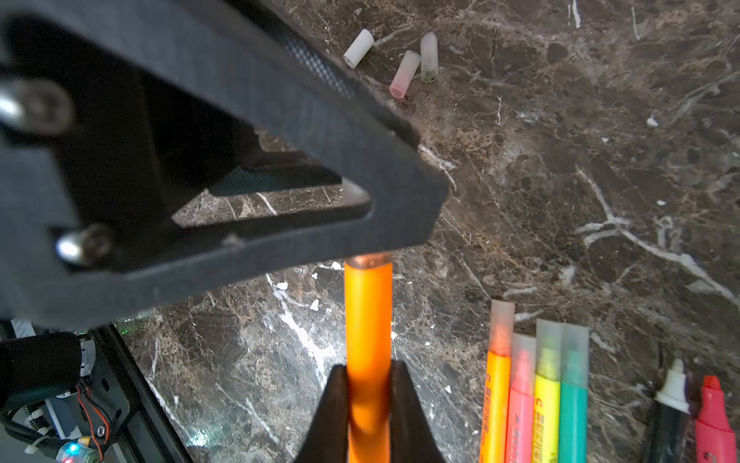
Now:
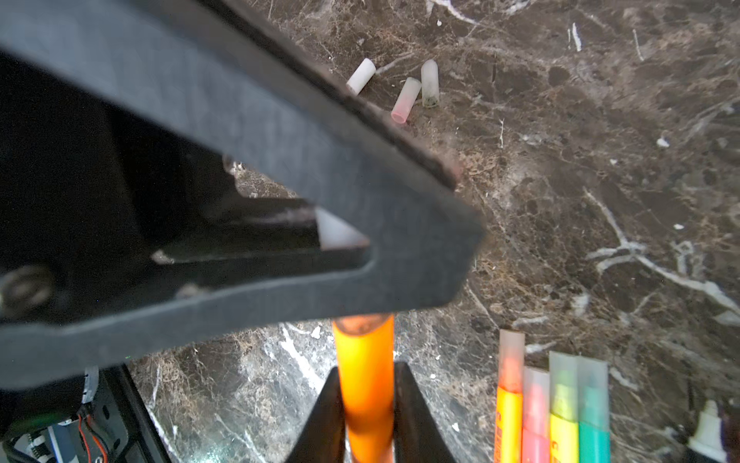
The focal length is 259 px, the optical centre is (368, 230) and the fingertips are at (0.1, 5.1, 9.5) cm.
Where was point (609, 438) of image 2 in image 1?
[587, 395]
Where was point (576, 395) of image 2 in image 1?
[560, 357]
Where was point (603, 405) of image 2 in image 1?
[583, 366]
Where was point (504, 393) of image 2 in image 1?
[494, 357]
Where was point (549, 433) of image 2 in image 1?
[533, 392]
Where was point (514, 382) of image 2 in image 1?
[504, 347]
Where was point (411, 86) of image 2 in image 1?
[410, 60]
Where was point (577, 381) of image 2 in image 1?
[561, 345]
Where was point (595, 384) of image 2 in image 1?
[577, 348]
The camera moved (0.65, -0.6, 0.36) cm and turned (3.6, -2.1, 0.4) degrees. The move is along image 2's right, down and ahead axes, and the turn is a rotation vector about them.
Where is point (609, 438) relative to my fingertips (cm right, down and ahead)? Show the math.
In image 1: (587, 395)
Lens distortion: small, but non-square pixels can throw off triangulation
Depth by eye: about 16.2 cm
Right of the camera: about 15.1 cm
Down from the camera: about 12.2 cm
Offset = (right, down, depth) - fingertips = (15.1, 12.2, 16.2) - (0.1, 5.1, 9.5) = (15.0, 7.1, 6.7) cm
Between the fingers? no
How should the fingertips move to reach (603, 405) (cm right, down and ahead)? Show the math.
In image 1: (583, 366)
Lens distortion: small
Without the rotation = (583, 366) rotated by (-3.6, 2.1, -0.4) degrees = (609, 391)
Disparity in y = 391 - 405 = -14 px
Pixels from centre = 391 - 230 = 161 px
Depth = (focal length * move down - pixels from centre * move ahead) / disparity = (259 * (-0.6) - 161 * 0.36) / (-14) = (-155.4 - 57.96) / (-14) = -213.36 / (-14) = 15.2 cm
Right of the camera: about 13.8 cm
Down from the camera: about 9.6 cm
Offset = (right, down, depth) - fingertips = (13.8, 9.6, 15.2) - (0.1, 5.1, 9.5) = (13.7, 4.5, 5.7) cm
Between the fingers? no
